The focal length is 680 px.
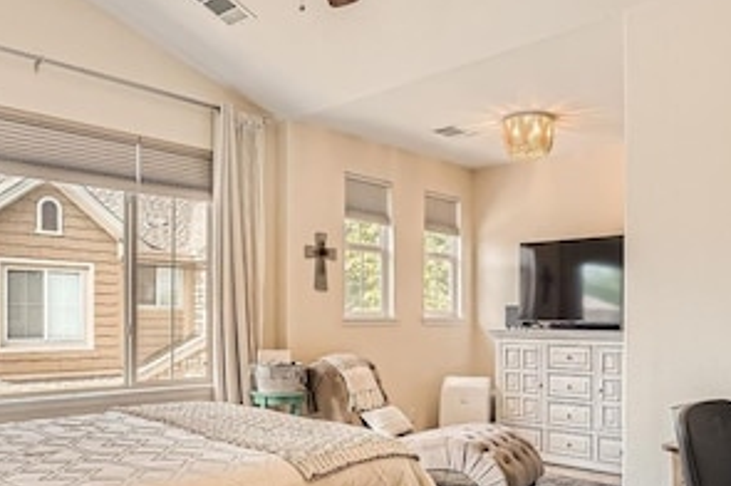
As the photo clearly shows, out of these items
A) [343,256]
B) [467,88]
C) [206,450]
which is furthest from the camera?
[343,256]

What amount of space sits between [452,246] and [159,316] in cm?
298

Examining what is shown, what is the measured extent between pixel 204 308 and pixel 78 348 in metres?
0.85

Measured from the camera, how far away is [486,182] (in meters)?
6.73

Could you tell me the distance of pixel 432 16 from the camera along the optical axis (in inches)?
147

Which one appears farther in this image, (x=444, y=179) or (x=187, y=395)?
(x=444, y=179)

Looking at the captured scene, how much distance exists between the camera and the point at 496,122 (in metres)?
5.17

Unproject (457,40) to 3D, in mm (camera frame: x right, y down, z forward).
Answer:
(524, -1095, 3857)

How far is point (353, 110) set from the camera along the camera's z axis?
5.05 meters

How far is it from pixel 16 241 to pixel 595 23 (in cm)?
348

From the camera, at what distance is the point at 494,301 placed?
256 inches

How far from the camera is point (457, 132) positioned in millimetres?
5527

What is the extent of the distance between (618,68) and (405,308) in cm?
281

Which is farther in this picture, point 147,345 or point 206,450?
point 147,345

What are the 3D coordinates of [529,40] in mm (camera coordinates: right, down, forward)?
(882, -1053, 3672)

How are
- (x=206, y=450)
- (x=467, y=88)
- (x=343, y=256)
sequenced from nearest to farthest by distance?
1. (x=206, y=450)
2. (x=467, y=88)
3. (x=343, y=256)

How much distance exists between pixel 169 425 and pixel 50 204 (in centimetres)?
211

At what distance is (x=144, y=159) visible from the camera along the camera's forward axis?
4.69m

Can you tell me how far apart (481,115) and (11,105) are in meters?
2.98

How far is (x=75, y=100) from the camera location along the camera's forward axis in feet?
14.4

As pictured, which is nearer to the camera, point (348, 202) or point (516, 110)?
point (516, 110)

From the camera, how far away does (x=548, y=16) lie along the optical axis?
136 inches

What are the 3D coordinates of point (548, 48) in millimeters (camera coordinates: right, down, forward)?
(1012, -1041, 3754)
